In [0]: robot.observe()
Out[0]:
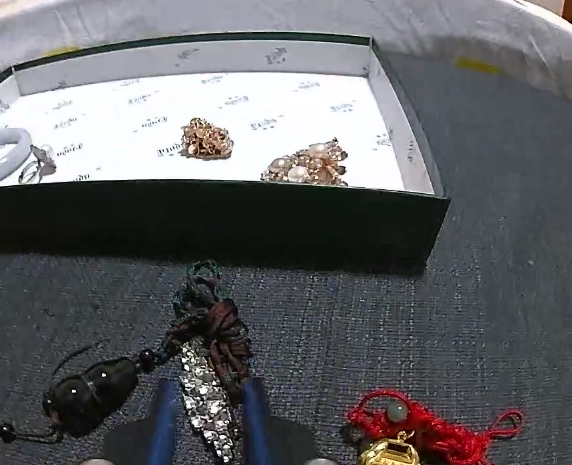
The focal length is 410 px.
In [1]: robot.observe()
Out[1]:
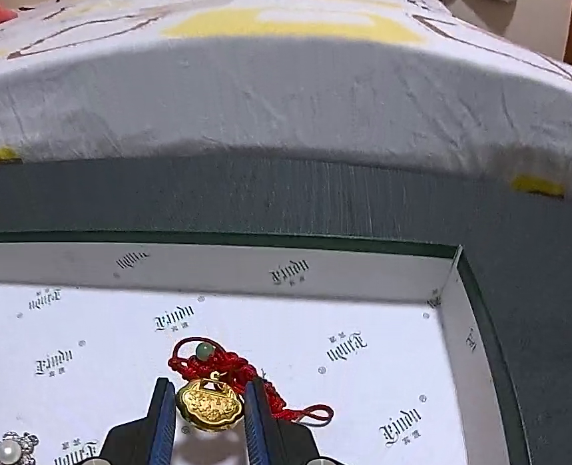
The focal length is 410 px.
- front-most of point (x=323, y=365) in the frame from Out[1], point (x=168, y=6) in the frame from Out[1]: point (x=323, y=365) in the frame from Out[1]
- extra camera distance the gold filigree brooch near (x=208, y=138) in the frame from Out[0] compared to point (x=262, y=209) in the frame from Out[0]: 6 centimeters
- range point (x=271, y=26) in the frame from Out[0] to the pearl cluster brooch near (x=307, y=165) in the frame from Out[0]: 36 centimeters
